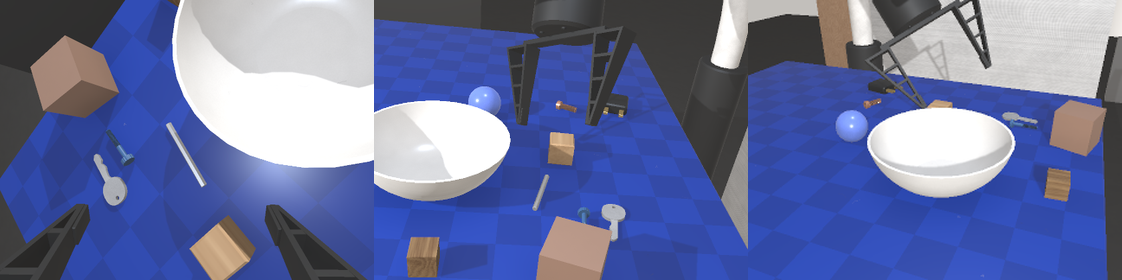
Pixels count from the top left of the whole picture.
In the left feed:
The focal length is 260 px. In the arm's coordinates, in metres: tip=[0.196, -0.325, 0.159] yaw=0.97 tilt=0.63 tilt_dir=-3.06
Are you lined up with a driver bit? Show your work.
Driver bit: at (186, 155)
Going straight down, the gripper lands at: (212, 196)
Error right in the picture: about -0.020 m
Error up in the picture: about 0.032 m
Picture right, in the arm's axes = (cos(yaw), sin(yaw)) = (cos(0.97), sin(0.97)) = (0.565, 0.825)
Picture up, in the arm's axes = (-sin(yaw), cos(yaw)) = (-0.825, 0.565)
Move = error right * picture right + error up * picture up = -0.020 * (0.565, 0.825) + 0.032 * (-0.825, 0.565) = (-0.038, 0.002) m
New position = tip + move = (0.196, -0.325) + (-0.038, 0.002) = (0.158, -0.323) m
Length of the move = sqrt((-0.038)^2 + 0.002^2) = 0.038 m
Lined up (within 0.02 m)? 0.038 >= 0.02, so no
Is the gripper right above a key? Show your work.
Key: at (111, 184)
Going straight down, the gripper lands at: (212, 196)
Error right in the picture: about -0.097 m
Error up in the picture: about 0.005 m
Picture right, in the arm's axes = (cos(yaw), sin(yaw)) = (cos(0.97), sin(0.97)) = (0.565, 0.825)
Picture up, in the arm's axes = (-sin(yaw), cos(yaw)) = (-0.825, 0.565)
Move = error right * picture right + error up * picture up = -0.097 * (0.565, 0.825) + 0.005 * (-0.825, 0.565) = (-0.059, -0.077) m
New position = tip + move = (0.196, -0.325) + (-0.059, -0.077) = (0.137, -0.402) m
Length of the move = sqrt((-0.059)^2 + (-0.077)^2) = 0.097 m
Lined up (within 0.02 m)? 0.097 >= 0.02, so no
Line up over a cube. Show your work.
Cube: at (223, 250)
Going straight down, the gripper lands at: (212, 196)
Error right in the picture: about 0.017 m
Error up in the picture: about -0.028 m
Picture right, in the arm's axes = (cos(yaw), sin(yaw)) = (cos(0.97), sin(0.97)) = (0.565, 0.825)
Picture up, in the arm's axes = (-sin(yaw), cos(yaw)) = (-0.825, 0.565)
Move = error right * picture right + error up * picture up = 0.017 * (0.565, 0.825) + (-0.028) * (-0.825, 0.565) = (0.033, -0.002) m
New position = tip + move = (0.196, -0.325) + (0.033, -0.002) = (0.229, -0.327) m
Length of the move = sqrt(0.033^2 + (-0.002)^2) = 0.033 m
Lined up before the move (within 0.02 m)? 0.033 >= 0.02, so no
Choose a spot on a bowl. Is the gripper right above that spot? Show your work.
Bowl: at (291, 57)
Going straight down, the gripper lands at: (212, 196)
Error right in the picture: about 0.062 m
Error up in the picture: about 0.102 m
Picture right, in the arm's axes = (cos(yaw), sin(yaw)) = (cos(0.97), sin(0.97)) = (0.565, 0.825)
Picture up, in the arm's axes = (-sin(yaw), cos(yaw)) = (-0.825, 0.565)
Move = error right * picture right + error up * picture up = 0.062 * (0.565, 0.825) + 0.102 * (-0.825, 0.565) = (-0.049, 0.109) m
New position = tip + move = (0.196, -0.325) + (-0.049, 0.109) = (0.147, -0.216) m
Length of the move = sqrt((-0.049)^2 + 0.109^2) = 0.120 m
Lined up (within 0.02 m)? 0.120 >= 0.02, so no
